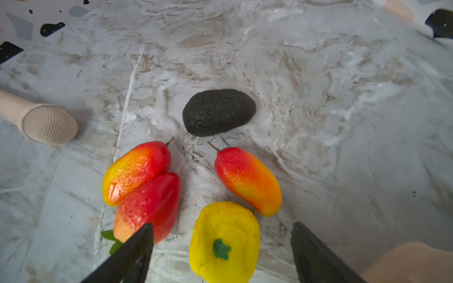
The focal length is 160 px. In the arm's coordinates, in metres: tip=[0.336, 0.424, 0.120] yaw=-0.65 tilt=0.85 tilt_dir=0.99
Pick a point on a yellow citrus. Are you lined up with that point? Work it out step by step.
Yellow citrus: pixel (224, 241)
Spot straight below the gripper: (225, 223)
Error right in the picture ≈ 0.000 m
Error up in the picture ≈ -0.011 m
Picture right, in the arm's axes = (cos(yaw), sin(yaw)) = (cos(-0.65), sin(-0.65)) = (0.796, -0.605)
Picture up, in the arm's axes = (-sin(yaw), cos(yaw)) = (0.605, 0.796)
Move = error right × picture right + error up × picture up = 0.000 × (0.796, -0.605) + (-0.011) × (0.605, 0.796) = (-0.007, -0.009) m
New position = tip + move = (0.336, 0.424) + (-0.007, -0.009) = (0.329, 0.415) m
Distance to move = √((-0.007)² + (-0.009)²) = 0.011 m
Lined up (within 0.02 m)? 0.011 < 0.02, so yes
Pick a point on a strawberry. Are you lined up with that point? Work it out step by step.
Strawberry: pixel (149, 206)
Spot straight below the gripper: (225, 223)
Error right in the picture ≈ -0.072 m
Error up in the picture ≈ 0.013 m
Picture right, in the arm's axes = (cos(yaw), sin(yaw)) = (cos(-0.65), sin(-0.65)) = (0.796, -0.605)
Picture up, in the arm's axes = (-sin(yaw), cos(yaw)) = (0.605, 0.796)
Move = error right × picture right + error up × picture up = -0.072 × (0.796, -0.605) + 0.013 × (0.605, 0.796) = (-0.049, 0.054) m
New position = tip + move = (0.336, 0.424) + (-0.049, 0.054) = (0.287, 0.478) m
Distance to move = √((-0.049)² + 0.054²) = 0.073 m
Lined up (within 0.02 m)? 0.073 ≥ 0.02, so no
